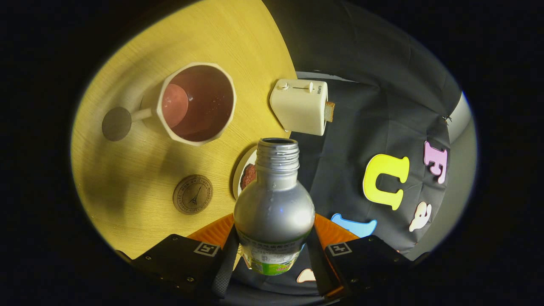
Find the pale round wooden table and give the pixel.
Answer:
[127,179]

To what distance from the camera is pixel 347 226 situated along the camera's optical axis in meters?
0.547

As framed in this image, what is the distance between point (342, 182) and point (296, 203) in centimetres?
61.2

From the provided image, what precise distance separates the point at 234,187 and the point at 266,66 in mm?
418

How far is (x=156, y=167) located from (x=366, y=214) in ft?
2.648

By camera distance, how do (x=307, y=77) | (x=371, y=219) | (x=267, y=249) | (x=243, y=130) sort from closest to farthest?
1. (x=267, y=249)
2. (x=243, y=130)
3. (x=371, y=219)
4. (x=307, y=77)

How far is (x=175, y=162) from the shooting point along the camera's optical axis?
19.1 cm

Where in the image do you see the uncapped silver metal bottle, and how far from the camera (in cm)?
(274,204), 8.8 cm

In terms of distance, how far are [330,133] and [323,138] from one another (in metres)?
0.052

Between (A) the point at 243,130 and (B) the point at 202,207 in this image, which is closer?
(B) the point at 202,207

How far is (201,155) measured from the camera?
0.244 metres

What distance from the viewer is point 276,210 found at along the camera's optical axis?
86mm

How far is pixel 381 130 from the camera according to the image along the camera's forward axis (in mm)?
597

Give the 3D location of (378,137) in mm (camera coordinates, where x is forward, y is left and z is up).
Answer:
(598, -558, 134)

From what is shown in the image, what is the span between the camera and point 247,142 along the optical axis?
371 millimetres

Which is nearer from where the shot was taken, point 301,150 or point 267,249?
point 267,249

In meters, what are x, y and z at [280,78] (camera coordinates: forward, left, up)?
(0.439, -0.020, 0.340)

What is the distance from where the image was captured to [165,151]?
170 millimetres

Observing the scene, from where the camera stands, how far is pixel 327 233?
94 mm
